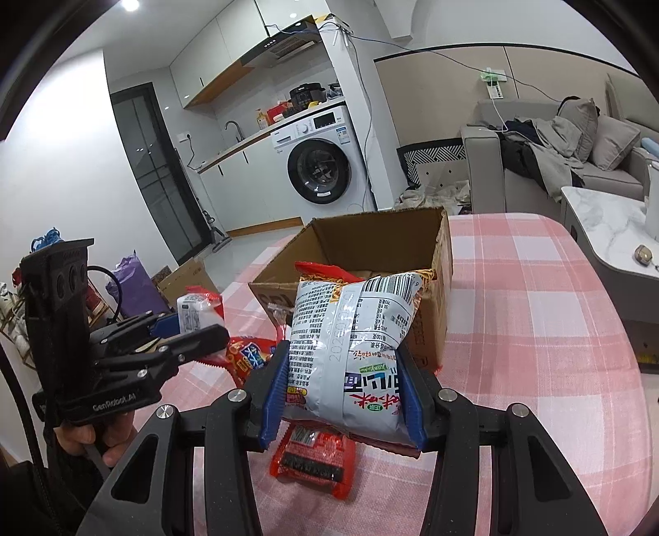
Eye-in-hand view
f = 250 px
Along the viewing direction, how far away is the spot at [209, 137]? 2206 mm
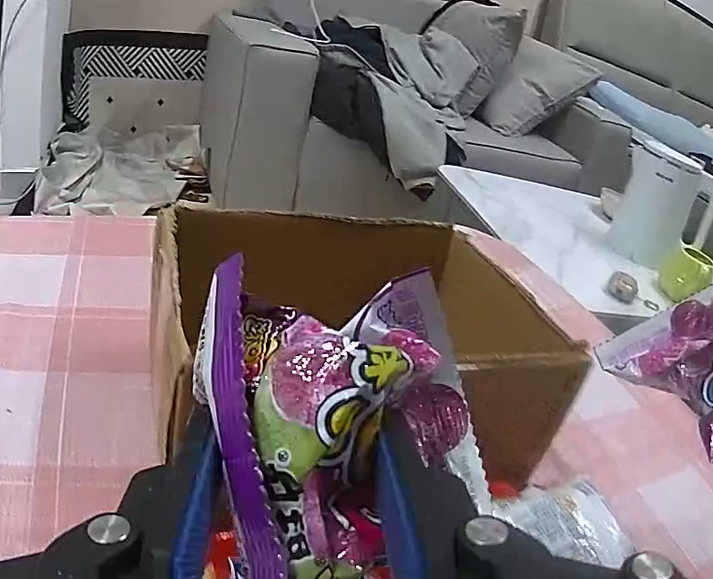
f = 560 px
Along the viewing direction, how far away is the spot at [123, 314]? 388 mm
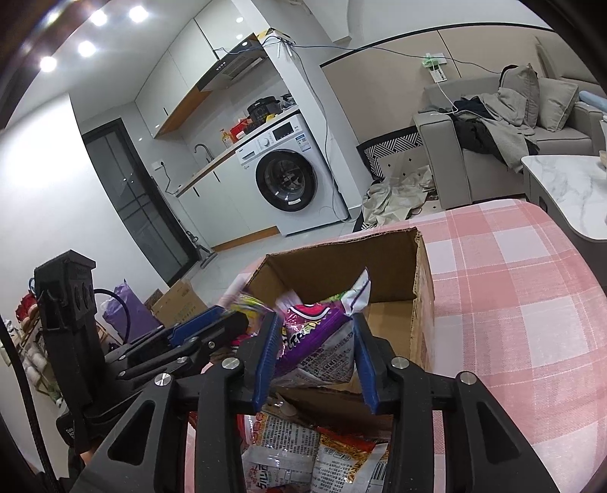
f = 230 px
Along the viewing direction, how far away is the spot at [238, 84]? 1722 mm
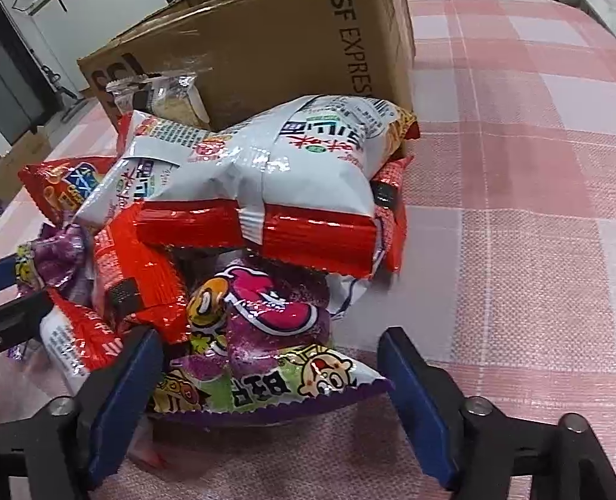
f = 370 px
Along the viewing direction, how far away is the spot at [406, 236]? 169 mm
